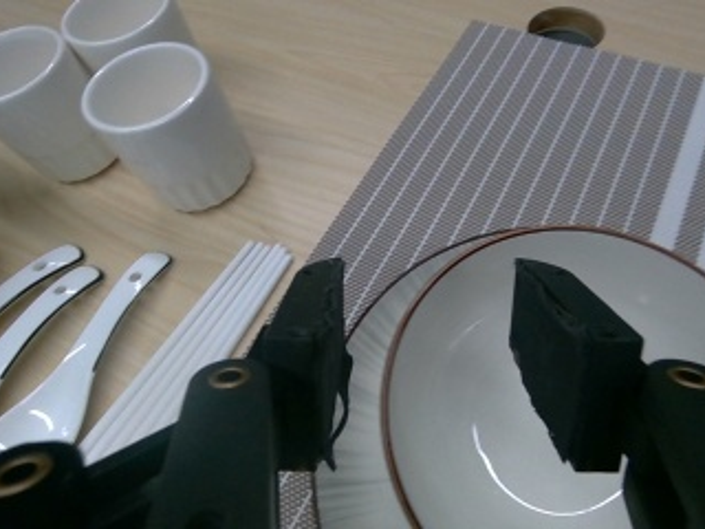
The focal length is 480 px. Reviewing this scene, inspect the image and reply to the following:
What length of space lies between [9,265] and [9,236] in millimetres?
22

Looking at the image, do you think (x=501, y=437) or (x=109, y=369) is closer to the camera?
(x=501, y=437)

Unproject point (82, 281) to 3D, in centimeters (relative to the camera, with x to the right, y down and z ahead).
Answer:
(-14.2, 0.9, 26.3)

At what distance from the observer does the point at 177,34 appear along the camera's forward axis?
0.921 ft

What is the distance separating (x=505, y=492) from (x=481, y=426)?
0.085 ft

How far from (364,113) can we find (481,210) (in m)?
0.10

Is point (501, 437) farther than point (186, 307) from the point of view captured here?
No

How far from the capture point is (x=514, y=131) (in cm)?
27.3

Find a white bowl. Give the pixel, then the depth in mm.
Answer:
(536, 439), 189 mm

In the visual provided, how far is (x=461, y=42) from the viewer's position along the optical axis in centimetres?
31.8

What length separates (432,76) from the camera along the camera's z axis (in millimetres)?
307

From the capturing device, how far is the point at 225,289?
250 millimetres

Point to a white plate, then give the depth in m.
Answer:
(355, 497), 0.177 m

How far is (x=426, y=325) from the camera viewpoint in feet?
0.52

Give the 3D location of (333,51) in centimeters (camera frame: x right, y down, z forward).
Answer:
(-1.2, -14.8, 33.4)

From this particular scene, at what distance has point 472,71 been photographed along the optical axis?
0.30 m

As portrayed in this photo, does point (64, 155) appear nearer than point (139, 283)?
No

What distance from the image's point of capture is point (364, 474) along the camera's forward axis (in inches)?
7.22

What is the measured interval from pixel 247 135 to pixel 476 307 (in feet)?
0.65
